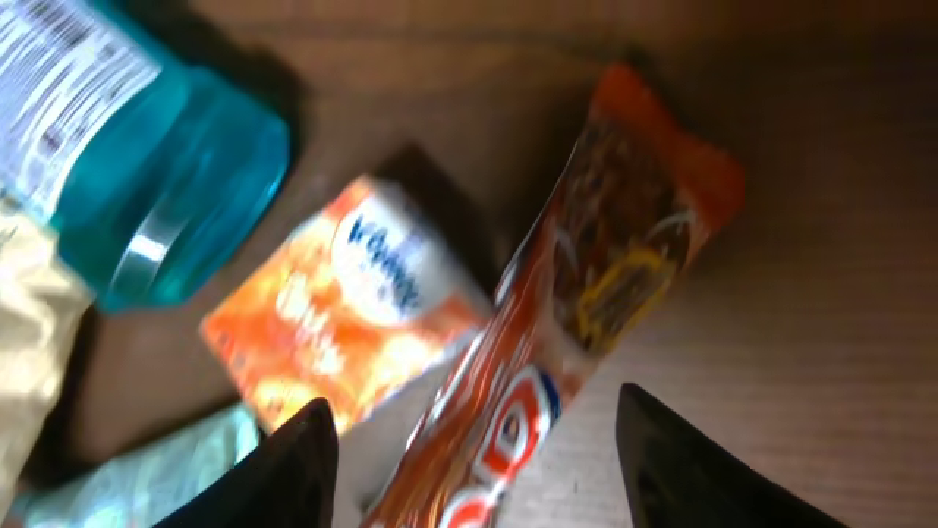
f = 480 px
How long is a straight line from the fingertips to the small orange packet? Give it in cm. 5.2 centimetres.
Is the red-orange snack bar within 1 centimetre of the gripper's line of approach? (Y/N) N.
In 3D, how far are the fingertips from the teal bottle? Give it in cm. 11.4 centimetres.
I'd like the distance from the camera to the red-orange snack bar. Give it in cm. 11.3 centimetres.
